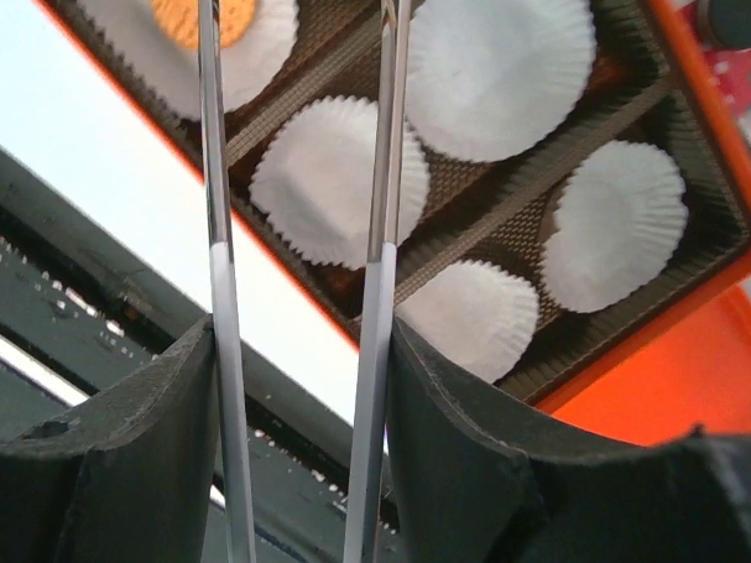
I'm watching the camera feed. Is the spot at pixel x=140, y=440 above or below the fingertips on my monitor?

below

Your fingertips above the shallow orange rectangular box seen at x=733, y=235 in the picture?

no

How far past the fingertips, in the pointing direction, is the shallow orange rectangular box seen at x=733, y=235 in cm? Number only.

10.5

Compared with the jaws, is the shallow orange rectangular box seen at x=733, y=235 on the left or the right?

right

